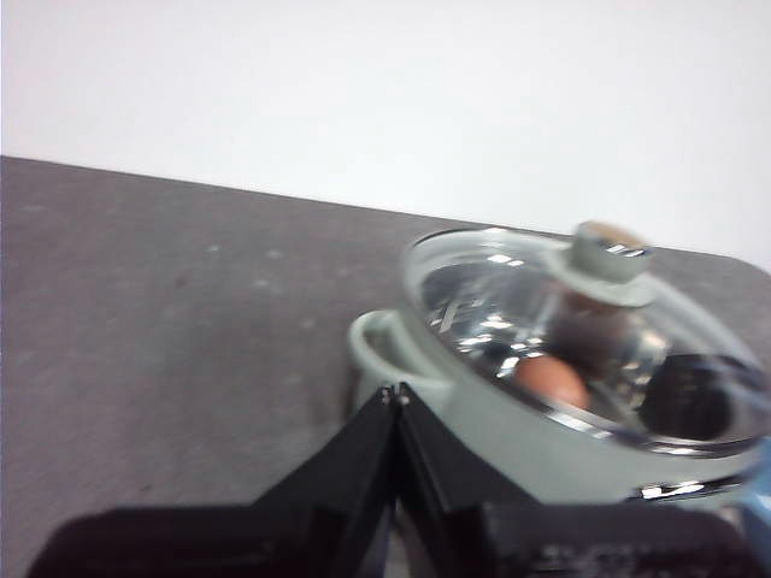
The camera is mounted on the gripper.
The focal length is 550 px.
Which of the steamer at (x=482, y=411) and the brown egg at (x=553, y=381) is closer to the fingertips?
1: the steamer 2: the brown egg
1
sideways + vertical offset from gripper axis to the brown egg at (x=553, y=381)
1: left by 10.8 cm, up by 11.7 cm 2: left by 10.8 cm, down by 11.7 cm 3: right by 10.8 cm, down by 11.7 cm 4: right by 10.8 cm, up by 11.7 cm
3
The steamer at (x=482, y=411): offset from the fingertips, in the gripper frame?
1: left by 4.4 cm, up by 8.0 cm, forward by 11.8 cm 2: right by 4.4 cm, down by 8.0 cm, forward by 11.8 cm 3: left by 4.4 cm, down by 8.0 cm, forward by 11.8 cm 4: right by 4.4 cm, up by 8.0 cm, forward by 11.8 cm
2
